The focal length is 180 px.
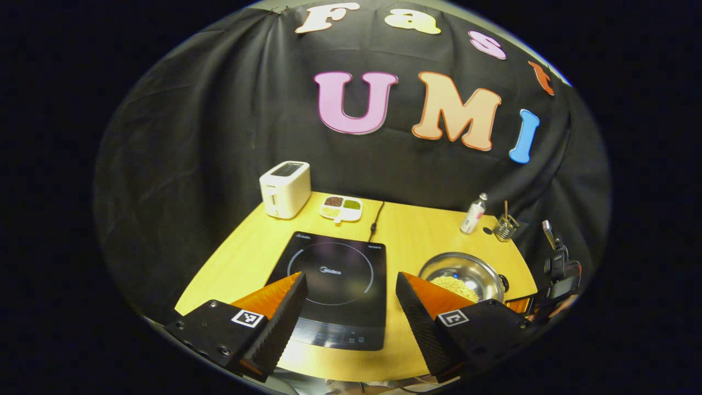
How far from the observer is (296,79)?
0.500 meters

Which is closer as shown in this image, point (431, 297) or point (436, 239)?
point (431, 297)

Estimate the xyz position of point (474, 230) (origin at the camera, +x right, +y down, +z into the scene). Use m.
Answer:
(0.509, 0.139, 0.594)

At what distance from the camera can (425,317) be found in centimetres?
7.3

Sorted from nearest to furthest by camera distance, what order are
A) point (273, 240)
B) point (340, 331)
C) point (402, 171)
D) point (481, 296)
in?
point (340, 331) < point (481, 296) < point (273, 240) < point (402, 171)

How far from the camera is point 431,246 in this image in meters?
0.520

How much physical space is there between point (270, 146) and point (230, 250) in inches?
19.88

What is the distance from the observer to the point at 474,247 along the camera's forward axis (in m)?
0.504

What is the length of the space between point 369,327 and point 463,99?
2.658 ft

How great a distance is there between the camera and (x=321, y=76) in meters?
0.483

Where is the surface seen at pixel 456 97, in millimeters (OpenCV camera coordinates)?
(374, -420, 438)

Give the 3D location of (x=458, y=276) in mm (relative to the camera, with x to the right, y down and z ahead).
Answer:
(286, 231, 369)

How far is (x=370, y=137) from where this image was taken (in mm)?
603

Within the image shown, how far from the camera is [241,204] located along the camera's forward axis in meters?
0.748

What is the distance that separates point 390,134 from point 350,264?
0.504 meters

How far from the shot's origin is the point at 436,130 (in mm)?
534

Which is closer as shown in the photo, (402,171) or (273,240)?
(273,240)

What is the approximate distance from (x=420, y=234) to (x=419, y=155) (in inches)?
13.08

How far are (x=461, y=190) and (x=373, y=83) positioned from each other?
605mm

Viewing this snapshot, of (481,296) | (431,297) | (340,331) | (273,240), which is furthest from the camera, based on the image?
(273,240)

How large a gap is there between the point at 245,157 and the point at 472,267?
0.974 metres

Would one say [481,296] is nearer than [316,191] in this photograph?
Yes

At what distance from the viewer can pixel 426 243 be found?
530 millimetres
